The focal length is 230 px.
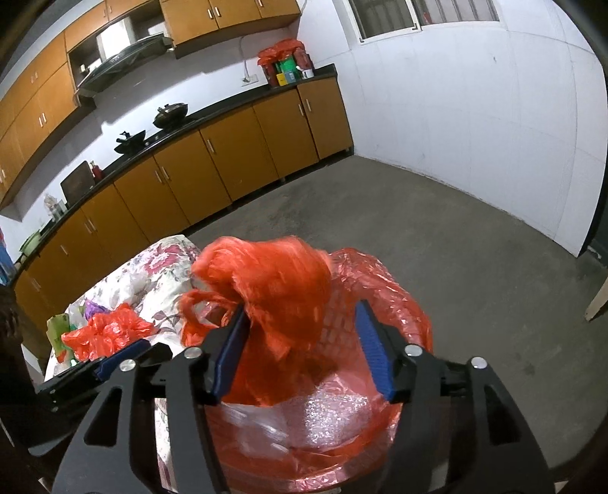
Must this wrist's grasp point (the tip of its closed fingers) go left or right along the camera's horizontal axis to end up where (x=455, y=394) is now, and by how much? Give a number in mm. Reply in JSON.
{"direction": "right", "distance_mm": 51}

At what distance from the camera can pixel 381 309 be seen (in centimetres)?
23.8

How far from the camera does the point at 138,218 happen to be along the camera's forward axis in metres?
1.447

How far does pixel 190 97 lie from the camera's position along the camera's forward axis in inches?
63.68

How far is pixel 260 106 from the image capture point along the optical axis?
1469 mm

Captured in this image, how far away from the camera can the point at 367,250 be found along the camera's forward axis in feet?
3.394

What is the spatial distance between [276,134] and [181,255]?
4.756 feet

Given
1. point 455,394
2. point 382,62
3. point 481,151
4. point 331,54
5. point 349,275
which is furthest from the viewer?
point 331,54

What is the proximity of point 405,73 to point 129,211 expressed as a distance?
209.2 centimetres

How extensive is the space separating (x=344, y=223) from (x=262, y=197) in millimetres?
839

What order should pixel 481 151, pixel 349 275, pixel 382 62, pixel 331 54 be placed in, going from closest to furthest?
pixel 349 275 → pixel 481 151 → pixel 382 62 → pixel 331 54

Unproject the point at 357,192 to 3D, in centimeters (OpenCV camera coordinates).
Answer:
(34.9, -35.7, 147.1)

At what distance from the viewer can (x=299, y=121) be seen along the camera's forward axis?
5.405ft

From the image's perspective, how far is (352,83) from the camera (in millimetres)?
1459

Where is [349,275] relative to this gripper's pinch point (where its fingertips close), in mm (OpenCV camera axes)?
(55, -2, 150)

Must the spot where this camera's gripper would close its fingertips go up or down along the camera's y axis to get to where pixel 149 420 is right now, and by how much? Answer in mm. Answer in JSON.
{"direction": "down", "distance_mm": 20}

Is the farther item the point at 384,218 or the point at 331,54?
the point at 331,54

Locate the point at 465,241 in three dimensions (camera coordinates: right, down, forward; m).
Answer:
(0.728, -0.023, 0.873)

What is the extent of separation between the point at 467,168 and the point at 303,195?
3.652 ft

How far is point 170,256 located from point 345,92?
1818mm

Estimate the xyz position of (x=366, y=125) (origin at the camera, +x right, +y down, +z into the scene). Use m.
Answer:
(0.498, -0.957, 1.627)

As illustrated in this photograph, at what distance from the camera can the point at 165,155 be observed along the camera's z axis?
1350 mm

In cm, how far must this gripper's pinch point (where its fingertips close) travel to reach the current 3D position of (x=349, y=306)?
17.8

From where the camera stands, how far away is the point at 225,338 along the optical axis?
0.084m

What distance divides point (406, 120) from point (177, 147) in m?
1.554

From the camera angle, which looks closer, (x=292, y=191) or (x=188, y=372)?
(x=188, y=372)

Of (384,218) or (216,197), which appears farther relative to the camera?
(216,197)
